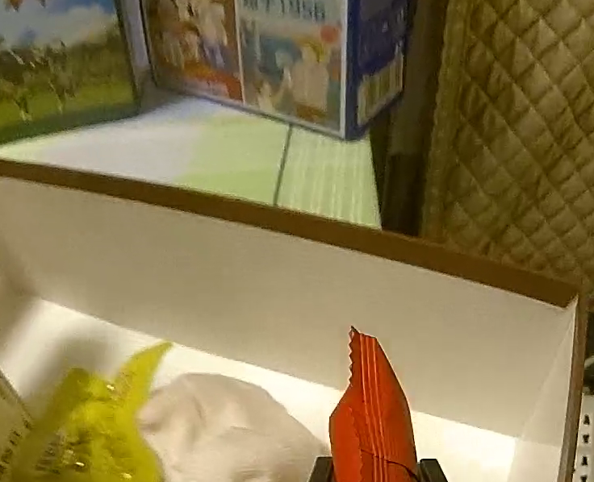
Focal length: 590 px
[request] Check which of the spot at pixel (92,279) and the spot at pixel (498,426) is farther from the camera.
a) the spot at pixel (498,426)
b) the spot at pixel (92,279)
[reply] b) the spot at pixel (92,279)
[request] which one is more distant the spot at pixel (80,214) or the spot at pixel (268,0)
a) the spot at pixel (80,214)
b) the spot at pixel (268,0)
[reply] b) the spot at pixel (268,0)
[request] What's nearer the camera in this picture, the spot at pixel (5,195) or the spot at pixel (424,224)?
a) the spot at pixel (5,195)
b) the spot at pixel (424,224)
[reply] a) the spot at pixel (5,195)
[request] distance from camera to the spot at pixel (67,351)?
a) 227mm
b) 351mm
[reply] b) 351mm
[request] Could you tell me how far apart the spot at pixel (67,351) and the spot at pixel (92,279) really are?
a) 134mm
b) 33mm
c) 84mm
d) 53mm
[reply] d) 53mm
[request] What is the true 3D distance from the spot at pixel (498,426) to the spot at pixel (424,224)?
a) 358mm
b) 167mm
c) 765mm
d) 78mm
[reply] a) 358mm
